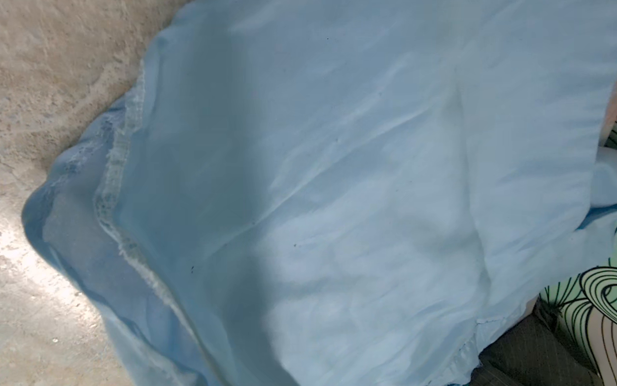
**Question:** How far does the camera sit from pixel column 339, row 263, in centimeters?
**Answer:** 25.2 cm

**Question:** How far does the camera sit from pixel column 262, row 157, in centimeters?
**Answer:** 17.1 cm

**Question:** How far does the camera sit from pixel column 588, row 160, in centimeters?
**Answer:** 34.3 cm

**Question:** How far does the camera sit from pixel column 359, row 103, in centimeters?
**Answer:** 19.1 cm

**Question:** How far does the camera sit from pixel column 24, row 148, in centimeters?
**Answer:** 11.4 cm

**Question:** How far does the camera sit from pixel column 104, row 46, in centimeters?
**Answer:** 11.8 cm

